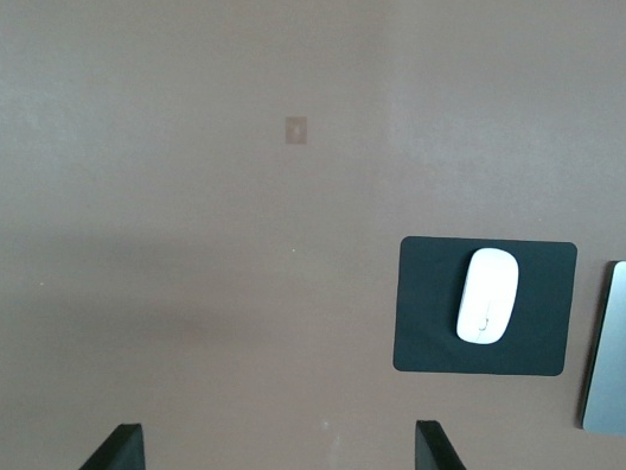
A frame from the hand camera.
(1) Measure how far point (x=613, y=87) and point (x=564, y=99) are from each other. I need it in cm.
Solution: 5.4 centimeters
(2) Where along the depth axis is point (x=51, y=374), counting from the camera (cm)?
Solution: 54.6 centimeters
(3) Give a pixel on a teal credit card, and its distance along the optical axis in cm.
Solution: teal credit card not visible
